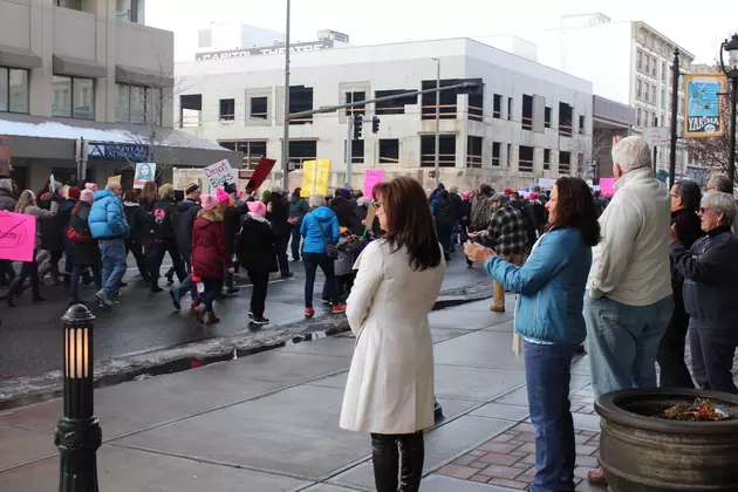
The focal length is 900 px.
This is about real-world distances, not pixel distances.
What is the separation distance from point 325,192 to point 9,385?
616 inches

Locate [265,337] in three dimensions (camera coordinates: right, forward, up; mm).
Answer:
(-1293, 11203, -1146)

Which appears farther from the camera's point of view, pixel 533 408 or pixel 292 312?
pixel 292 312

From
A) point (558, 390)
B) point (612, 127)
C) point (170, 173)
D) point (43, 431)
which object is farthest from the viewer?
point (612, 127)

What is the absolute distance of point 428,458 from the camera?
5980mm

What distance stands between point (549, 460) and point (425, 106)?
52472mm

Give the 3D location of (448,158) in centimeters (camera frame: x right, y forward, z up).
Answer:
(492, 5591, 543)

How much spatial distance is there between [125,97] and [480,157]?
28287 mm

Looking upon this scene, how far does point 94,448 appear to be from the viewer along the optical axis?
4.59 meters

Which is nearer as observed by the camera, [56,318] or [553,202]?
[553,202]

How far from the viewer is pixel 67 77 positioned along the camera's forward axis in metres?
32.3

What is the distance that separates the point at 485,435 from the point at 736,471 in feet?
8.94

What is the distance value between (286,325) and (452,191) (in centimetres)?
1627

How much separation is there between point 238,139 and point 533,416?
193ft

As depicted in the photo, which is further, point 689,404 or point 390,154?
point 390,154

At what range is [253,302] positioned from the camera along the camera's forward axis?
12.1m

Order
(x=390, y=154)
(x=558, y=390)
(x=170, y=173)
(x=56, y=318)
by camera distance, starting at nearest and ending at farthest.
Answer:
(x=558, y=390) < (x=56, y=318) < (x=170, y=173) < (x=390, y=154)

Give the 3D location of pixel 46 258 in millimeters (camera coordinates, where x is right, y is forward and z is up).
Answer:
(-5312, 14789, -202)

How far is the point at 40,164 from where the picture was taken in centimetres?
3175

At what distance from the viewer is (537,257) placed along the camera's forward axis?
489 centimetres

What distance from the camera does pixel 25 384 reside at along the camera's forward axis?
850 centimetres

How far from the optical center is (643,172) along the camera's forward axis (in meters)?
5.24

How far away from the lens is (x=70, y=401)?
452 cm
